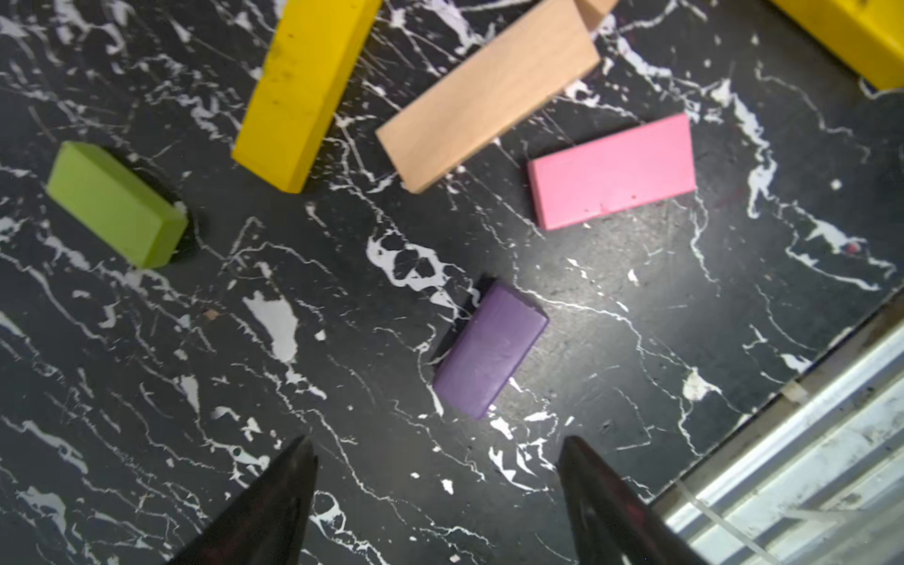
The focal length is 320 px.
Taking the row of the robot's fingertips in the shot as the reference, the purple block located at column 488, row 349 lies above it.
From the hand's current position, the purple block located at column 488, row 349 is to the right.
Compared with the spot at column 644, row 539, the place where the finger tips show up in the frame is higher.
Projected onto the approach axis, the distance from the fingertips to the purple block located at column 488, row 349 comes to 5.8 centimetres.
